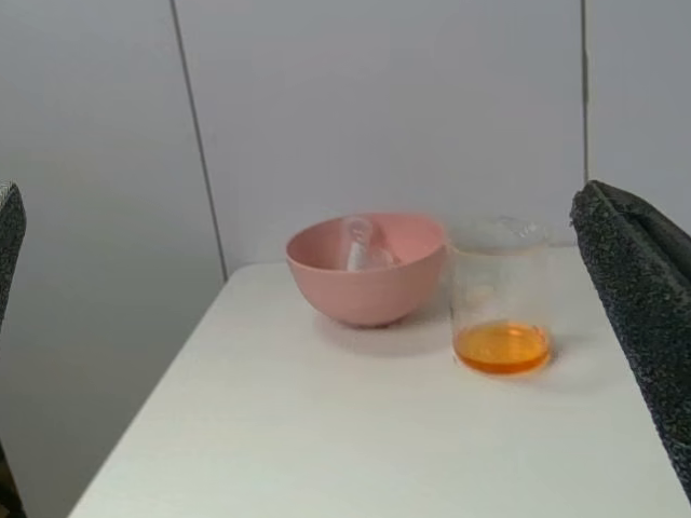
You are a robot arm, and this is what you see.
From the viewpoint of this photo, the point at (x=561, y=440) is 48.1 centimetres away.
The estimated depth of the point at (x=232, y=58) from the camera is 72.9 centimetres.
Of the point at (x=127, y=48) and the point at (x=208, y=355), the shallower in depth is the point at (x=208, y=355).
